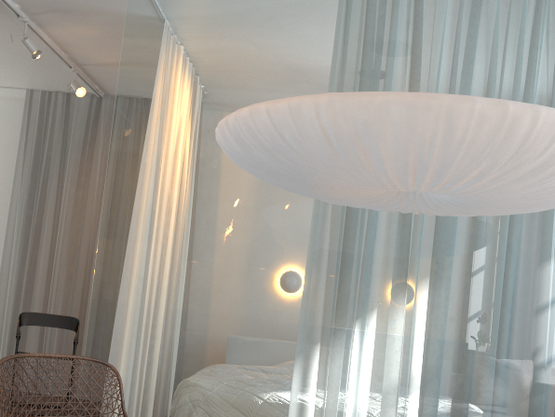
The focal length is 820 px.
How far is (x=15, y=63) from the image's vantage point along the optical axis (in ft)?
21.9

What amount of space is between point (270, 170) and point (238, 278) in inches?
54.9

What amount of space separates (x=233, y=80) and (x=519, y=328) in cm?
189

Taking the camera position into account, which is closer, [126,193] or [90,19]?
[126,193]

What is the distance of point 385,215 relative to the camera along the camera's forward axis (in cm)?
420

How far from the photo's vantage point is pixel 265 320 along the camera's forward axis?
13.6ft

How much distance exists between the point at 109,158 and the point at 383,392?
184 cm

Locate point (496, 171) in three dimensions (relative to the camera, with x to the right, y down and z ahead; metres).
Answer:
(0.65, -0.11, 2.53)

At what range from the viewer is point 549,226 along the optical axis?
163 inches

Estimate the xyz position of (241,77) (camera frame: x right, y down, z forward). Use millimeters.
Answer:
(-190, -681, 4330)

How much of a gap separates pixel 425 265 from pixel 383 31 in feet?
3.98

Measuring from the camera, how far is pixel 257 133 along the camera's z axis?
8.77 feet

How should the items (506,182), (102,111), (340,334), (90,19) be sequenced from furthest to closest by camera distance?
1. (102,111)
2. (90,19)
3. (340,334)
4. (506,182)

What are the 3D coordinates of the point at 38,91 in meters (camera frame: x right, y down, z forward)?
(-2.21, -1.08, 7.49)

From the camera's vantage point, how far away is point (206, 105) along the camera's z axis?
4322 mm

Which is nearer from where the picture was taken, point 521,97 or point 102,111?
point 521,97

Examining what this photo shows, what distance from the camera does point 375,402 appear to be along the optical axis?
161 inches

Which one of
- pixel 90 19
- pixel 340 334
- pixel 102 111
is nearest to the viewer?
pixel 340 334

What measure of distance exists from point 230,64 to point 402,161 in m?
2.02

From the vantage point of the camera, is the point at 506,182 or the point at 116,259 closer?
the point at 506,182

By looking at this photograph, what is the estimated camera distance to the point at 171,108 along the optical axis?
170 inches

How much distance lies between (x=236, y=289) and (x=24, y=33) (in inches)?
98.9

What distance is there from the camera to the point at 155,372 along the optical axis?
4156mm
